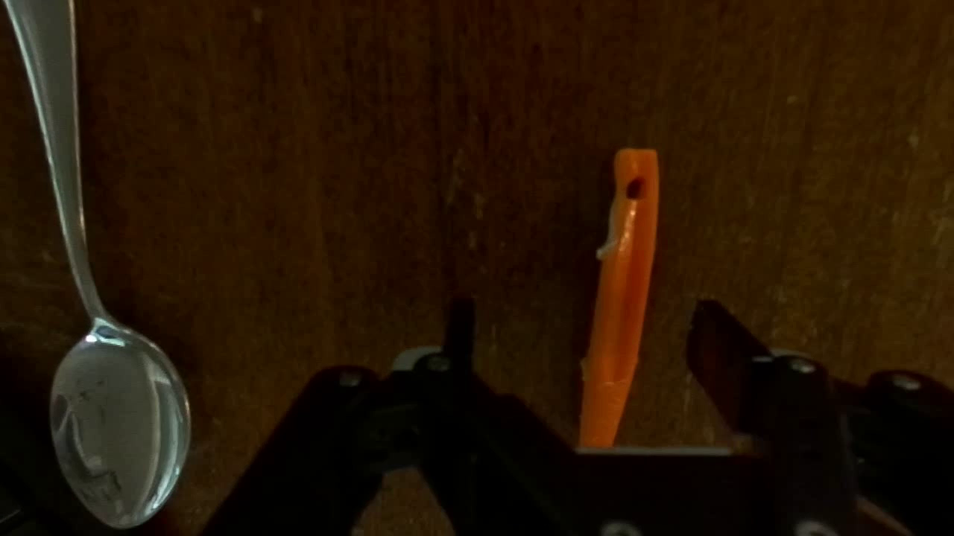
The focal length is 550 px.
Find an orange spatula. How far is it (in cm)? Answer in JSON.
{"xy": [627, 290], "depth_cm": 17.3}
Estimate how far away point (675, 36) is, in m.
0.16
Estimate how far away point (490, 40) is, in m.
0.16
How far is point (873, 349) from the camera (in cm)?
19.6
